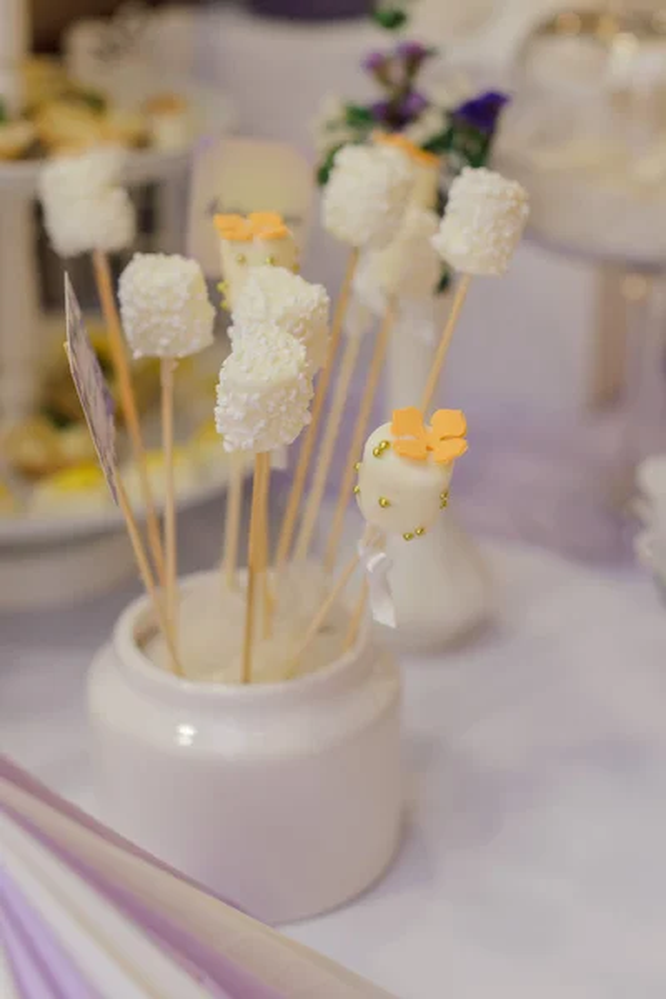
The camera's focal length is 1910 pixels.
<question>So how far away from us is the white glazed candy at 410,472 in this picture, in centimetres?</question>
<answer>Approximately 54.3 cm.</answer>
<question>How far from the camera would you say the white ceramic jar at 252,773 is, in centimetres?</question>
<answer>Approximately 61.4 cm.</answer>
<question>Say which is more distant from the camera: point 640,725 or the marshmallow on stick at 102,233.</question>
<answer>Point 640,725.</answer>
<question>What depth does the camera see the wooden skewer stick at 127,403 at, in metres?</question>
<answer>Approximately 0.657 m.</answer>
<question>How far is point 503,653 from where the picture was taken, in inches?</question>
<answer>Approximately 32.7 in.</answer>
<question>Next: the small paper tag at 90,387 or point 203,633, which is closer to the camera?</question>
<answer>The small paper tag at 90,387.</answer>
